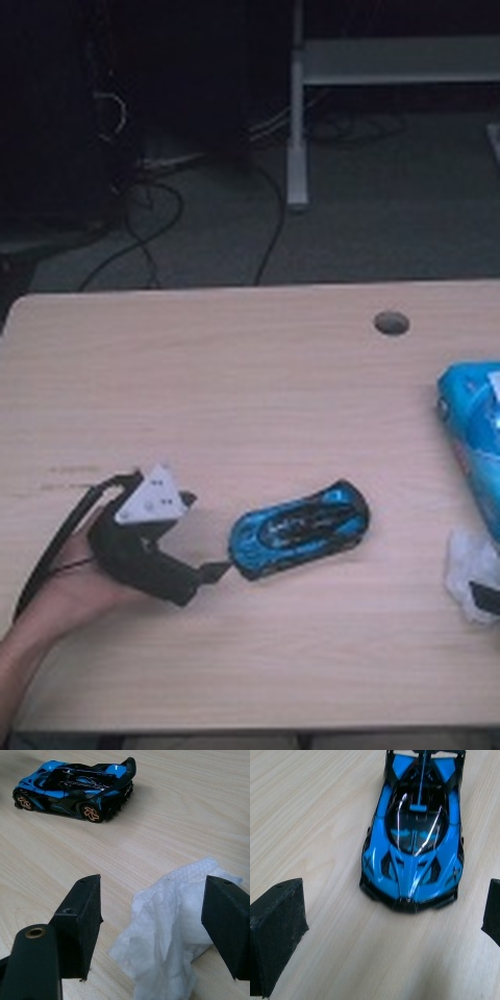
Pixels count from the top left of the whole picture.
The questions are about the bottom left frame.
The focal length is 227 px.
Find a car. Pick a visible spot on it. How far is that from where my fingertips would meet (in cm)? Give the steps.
Where the fingertips would meet: at (148, 888), depth ≈ 11.2 cm
Car: at (73, 790), depth ≈ 22.2 cm
Forward = object depth − fingertip depth = 22.2 − 11.2 = 11.0 cm
Right of the fingertips ≈ -6.4 cm
Down from the fingertips ≈ -9.0 cm
Total distance = √(forward² + right² + down²) = √(11.0² + (-6.4)² + (-9.0)²) = 15.6 cm
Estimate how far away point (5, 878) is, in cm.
19.8
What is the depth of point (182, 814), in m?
0.214
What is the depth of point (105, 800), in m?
0.210
